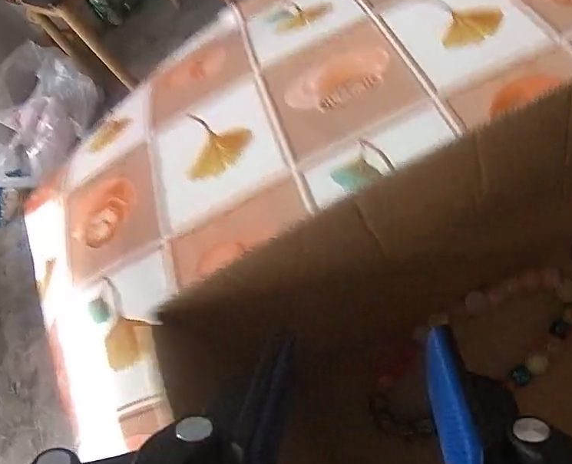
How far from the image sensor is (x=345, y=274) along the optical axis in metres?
0.16

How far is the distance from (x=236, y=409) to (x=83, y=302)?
0.843ft

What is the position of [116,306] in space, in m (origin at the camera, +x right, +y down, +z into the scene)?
(-0.111, 0.048, 0.292)

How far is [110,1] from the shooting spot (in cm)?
141.0

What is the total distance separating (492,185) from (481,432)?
0.10m

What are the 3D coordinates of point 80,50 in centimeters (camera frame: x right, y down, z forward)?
(-63.7, -53.7, 125.8)

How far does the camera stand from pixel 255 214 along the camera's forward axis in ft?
0.92

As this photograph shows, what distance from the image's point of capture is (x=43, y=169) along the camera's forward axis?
115.7 cm

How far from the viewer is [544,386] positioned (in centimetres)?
17.7

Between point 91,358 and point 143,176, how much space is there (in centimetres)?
13.5

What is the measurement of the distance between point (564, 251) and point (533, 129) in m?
0.09

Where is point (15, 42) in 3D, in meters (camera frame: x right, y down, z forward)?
(-0.984, -0.656, 1.386)

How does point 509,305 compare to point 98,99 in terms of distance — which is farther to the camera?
point 98,99

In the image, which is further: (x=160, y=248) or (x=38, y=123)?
(x=38, y=123)

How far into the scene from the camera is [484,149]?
0.13 metres

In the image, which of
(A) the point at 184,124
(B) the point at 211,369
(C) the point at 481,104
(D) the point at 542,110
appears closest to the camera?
(D) the point at 542,110

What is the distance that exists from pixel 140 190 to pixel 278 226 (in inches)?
4.81

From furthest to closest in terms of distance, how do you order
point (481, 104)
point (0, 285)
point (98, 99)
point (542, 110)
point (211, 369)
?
point (98, 99) > point (0, 285) > point (481, 104) > point (211, 369) > point (542, 110)

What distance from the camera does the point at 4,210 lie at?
4.094 ft

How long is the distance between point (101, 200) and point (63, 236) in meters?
0.05

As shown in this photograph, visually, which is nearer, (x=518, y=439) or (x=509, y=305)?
(x=518, y=439)

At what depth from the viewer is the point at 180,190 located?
1.031ft

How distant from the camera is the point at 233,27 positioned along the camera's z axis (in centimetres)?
39.1
